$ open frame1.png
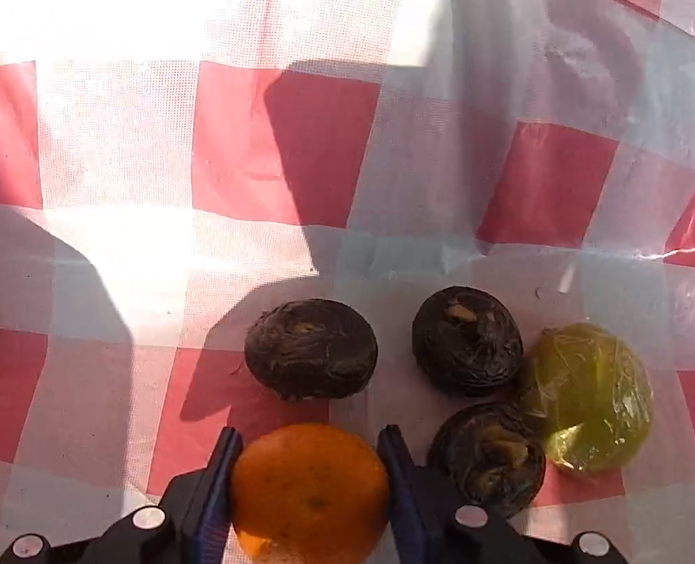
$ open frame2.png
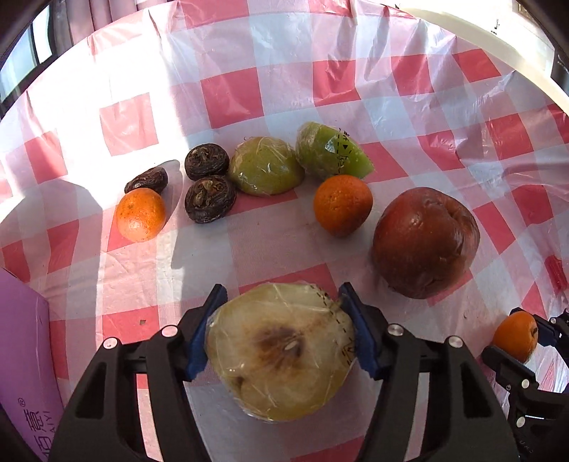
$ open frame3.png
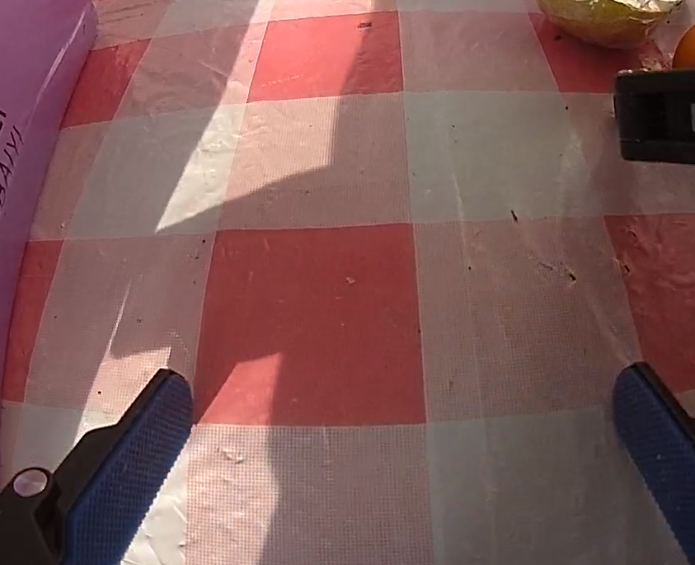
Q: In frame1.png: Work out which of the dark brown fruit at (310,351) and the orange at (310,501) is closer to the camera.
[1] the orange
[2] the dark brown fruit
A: [1] the orange
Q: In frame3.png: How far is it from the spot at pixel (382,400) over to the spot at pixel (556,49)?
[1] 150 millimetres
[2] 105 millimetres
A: [1] 150 millimetres
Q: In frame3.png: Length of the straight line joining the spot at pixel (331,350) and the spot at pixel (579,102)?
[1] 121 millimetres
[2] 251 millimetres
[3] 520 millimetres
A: [1] 121 millimetres
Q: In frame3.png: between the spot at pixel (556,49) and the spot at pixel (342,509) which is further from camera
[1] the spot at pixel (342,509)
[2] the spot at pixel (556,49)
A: [2] the spot at pixel (556,49)
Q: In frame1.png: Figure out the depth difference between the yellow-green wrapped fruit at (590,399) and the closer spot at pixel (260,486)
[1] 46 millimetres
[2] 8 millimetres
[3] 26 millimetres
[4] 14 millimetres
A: [3] 26 millimetres
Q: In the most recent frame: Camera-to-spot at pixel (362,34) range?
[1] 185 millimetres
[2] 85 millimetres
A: [1] 185 millimetres
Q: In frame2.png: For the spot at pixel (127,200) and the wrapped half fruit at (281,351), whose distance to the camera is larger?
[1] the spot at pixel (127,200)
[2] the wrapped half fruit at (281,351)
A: [1] the spot at pixel (127,200)
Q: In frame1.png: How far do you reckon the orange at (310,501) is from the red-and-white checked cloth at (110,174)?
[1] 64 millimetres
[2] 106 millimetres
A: [2] 106 millimetres
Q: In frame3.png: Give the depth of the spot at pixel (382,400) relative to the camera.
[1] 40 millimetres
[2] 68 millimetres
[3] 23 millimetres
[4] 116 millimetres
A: [4] 116 millimetres
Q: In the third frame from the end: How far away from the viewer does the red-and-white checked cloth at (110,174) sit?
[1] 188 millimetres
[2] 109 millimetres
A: [2] 109 millimetres
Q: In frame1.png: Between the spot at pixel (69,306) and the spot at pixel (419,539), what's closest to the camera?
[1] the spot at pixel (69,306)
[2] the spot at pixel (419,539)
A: [2] the spot at pixel (419,539)
